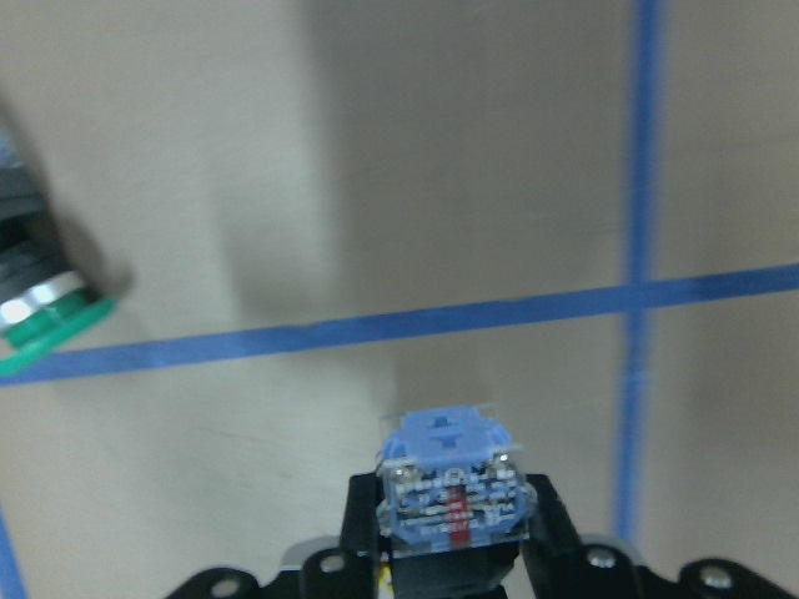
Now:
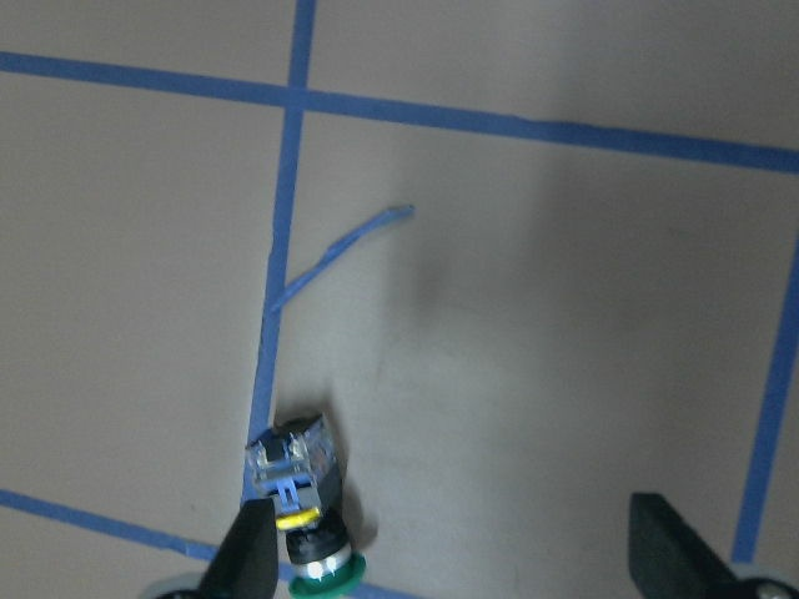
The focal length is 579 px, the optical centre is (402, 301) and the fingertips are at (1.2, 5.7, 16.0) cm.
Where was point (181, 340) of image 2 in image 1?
out of view
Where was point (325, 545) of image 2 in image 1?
[20, 269]
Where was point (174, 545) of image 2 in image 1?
out of view
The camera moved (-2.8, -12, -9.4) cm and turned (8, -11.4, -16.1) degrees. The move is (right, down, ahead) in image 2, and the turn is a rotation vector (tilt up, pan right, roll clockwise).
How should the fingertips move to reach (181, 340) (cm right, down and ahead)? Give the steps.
Same point in image 1: out of view, so can't triangulate
Depth by eye ≈ 30.3 cm
Right of the camera = (x − centre x) × depth / focal length = (181 − 402) × 30.3 / 579 = -11.6 cm
Down from the camera = (y − centre y) × depth / focal length = (340 − 301) × 30.3 / 579 = 2.0 cm
Offset = (right, down, depth) − fingertips = (-11.6, 2.0, 30.3) − (1.2, 5.7, 16.0) = (-12.8, -3.7, 14.3) cm
Is that point where the fingertips would close? no
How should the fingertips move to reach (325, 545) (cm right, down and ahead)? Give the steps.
Same point in image 1: (20, 269)
Lens distortion: small
Without the rotation = (20, 269) rotated by (-8, 11.4, 16.1) degrees = (179, 270)
Disparity in y = 270 − 545 = -275 px
Pixels from centre = 270 − 301 = -31 px
Depth = (focal length × move down − pixels from centre × move ahead) / disparity = (579 × (-12) − (-31) × (-9.4)) / (-275) = (-6948 − 291.4) / (-275) = -7239.4 / (-275) = 26.3 cm
Right of the camera = (x − centre x) × depth / focal length = (325 − 402) × 26.3 / 579 = -3.5 cm
Down from the camera = (y − centre y) × depth / focal length = (545 − 301) × 26.3 / 579 = 11.1 cm
Offset = (right, down, depth) − fingertips = (-3.5, 11.1, 26.3) − (1.2, 5.7, 16.0) = (-4.7, 5.4, 10.3) cm
Is that point where the fingertips would close? no
